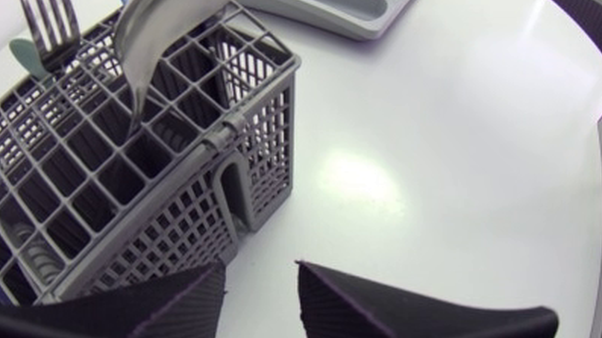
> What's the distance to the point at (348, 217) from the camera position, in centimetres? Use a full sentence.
The point at (348, 217) has a depth from the camera of 24.7 cm.
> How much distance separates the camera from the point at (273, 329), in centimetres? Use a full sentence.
The point at (273, 329) lies at roughly 20.0 cm from the camera.
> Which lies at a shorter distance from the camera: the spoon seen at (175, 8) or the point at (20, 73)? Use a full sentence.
Comparing how far the spoon seen at (175, 8) and the point at (20, 73) are from the camera, the nearer is the spoon seen at (175, 8).
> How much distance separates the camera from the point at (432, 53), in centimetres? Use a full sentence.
The camera sees the point at (432, 53) at a depth of 36.7 cm.
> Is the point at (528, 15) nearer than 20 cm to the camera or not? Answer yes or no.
No.
